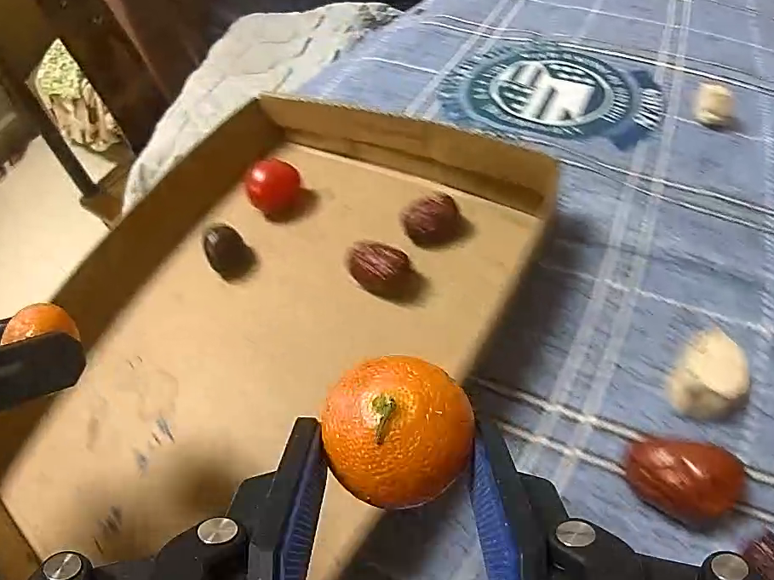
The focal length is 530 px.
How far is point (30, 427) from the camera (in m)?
0.234
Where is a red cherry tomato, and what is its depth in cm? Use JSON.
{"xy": [273, 184], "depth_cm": 27.2}
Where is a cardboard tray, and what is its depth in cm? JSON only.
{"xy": [188, 399], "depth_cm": 22.7}
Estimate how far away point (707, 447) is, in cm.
15.0
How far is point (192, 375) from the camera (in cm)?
23.4
